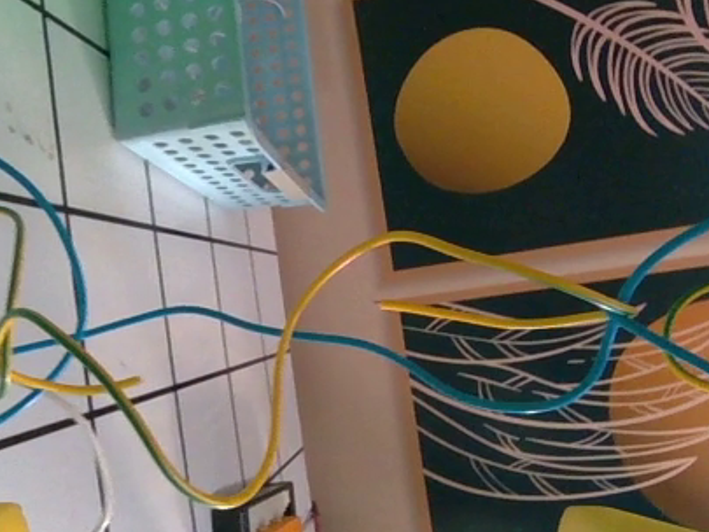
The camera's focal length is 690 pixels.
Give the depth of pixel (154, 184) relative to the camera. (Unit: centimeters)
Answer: 43.4 centimeters
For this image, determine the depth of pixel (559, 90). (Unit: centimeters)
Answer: 75.0 centimeters
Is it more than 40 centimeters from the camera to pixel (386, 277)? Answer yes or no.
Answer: yes
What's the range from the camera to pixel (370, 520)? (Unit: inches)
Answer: 29.6 inches
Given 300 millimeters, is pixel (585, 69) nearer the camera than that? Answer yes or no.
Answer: no
